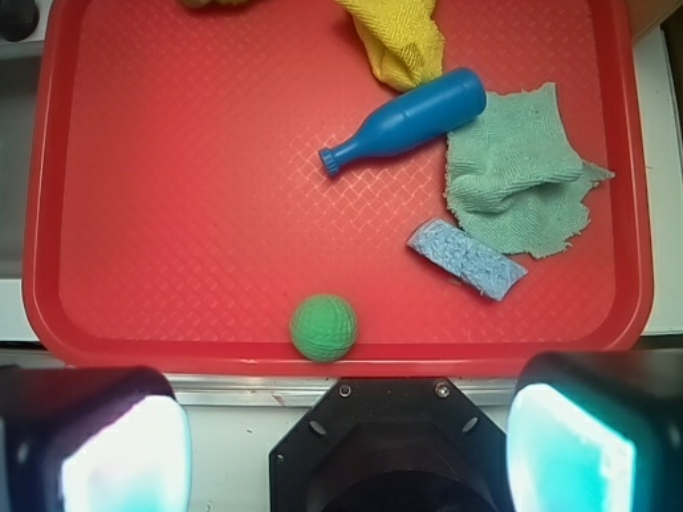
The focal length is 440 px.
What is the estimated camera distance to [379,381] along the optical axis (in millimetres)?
267

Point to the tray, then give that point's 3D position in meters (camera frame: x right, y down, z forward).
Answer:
[66,178], at (-0.196, -0.055, 0.298)

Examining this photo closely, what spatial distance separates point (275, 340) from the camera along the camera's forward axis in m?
0.290

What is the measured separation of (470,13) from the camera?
0.303m

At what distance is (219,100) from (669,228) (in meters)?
0.329

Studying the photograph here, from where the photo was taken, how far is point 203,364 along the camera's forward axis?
0.920 feet

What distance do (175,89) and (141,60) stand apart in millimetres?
36

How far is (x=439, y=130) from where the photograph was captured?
0.278 m

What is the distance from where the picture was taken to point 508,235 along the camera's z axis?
28.6 cm

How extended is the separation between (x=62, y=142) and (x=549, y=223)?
34.2 cm

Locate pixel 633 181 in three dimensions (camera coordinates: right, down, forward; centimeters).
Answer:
(19.2, -4.9, 28.0)

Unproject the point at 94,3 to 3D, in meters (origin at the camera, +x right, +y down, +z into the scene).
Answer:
(-0.187, -0.191, 0.305)

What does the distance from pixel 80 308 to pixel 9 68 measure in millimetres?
195

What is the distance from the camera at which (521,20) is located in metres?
0.303

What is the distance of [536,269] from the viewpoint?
0.954 feet
